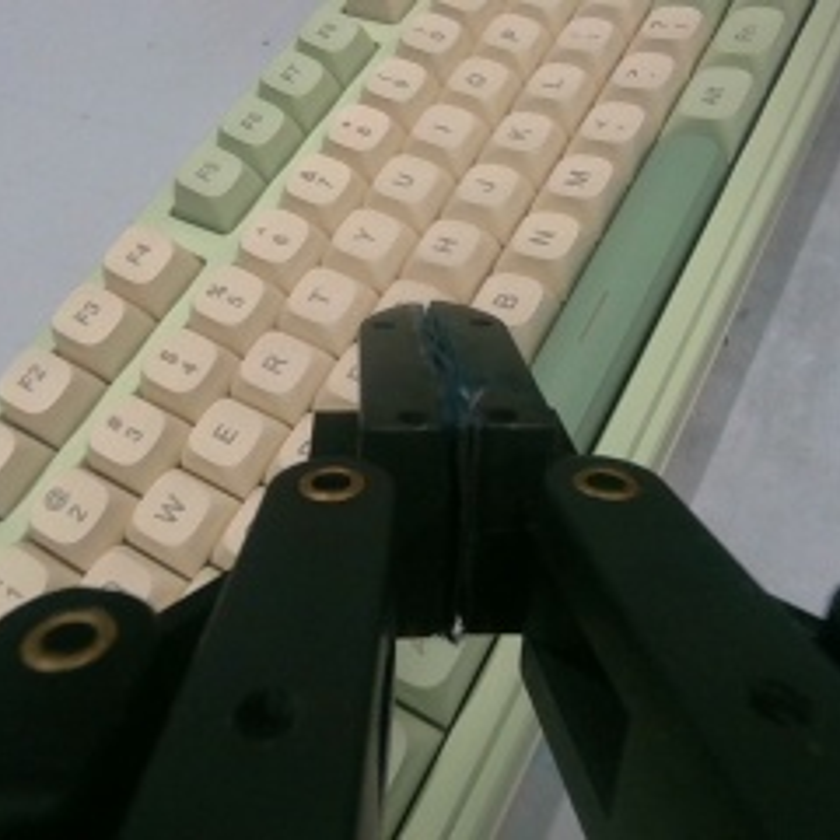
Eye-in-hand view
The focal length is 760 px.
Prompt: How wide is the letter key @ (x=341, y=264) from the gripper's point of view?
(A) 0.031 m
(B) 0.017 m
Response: (B)

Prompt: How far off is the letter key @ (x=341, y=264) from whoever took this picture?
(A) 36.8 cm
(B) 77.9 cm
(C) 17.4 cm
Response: (C)

